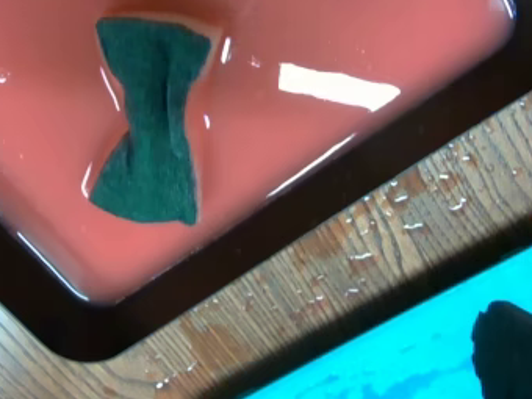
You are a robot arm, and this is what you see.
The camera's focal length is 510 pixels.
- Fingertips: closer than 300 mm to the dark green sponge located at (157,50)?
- yep
